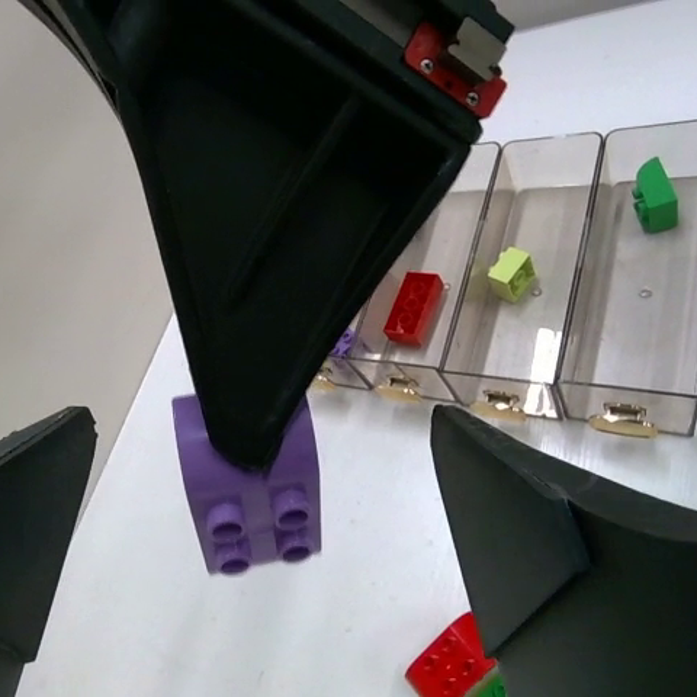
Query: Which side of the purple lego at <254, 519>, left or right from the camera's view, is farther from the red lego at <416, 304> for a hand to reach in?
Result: left
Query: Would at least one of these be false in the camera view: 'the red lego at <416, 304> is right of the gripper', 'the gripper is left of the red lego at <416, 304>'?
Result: no
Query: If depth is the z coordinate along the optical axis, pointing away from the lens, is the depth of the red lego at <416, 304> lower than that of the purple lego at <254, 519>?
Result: no
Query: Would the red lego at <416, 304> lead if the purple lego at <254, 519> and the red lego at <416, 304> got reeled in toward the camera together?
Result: no
